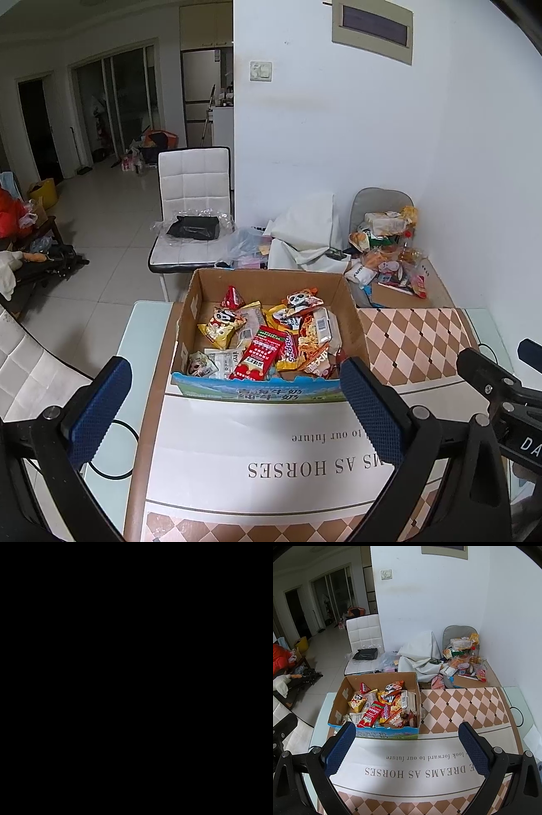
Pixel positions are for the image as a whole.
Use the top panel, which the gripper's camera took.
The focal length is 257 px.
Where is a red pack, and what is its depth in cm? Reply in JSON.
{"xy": [260, 355], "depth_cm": 47.5}
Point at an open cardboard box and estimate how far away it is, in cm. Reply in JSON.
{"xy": [191, 309], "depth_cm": 52.8}
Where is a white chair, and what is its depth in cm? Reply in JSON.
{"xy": [191, 205], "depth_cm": 138.2}
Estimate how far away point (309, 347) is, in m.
0.49
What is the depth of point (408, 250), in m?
1.05
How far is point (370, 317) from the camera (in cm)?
58.7
